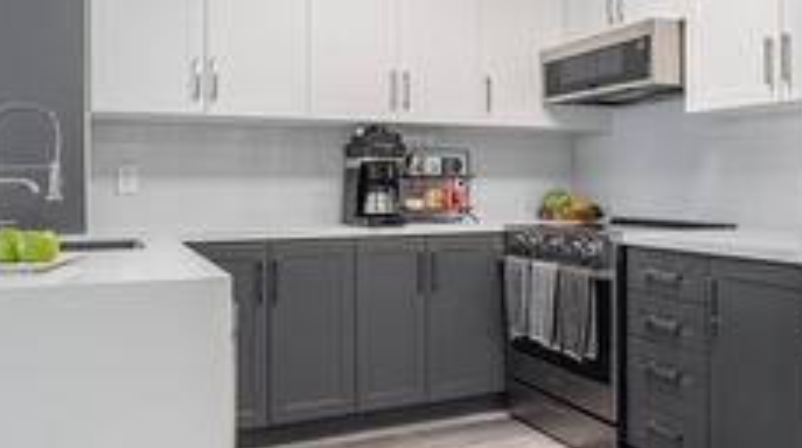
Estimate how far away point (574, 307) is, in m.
3.031
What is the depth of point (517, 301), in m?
3.414
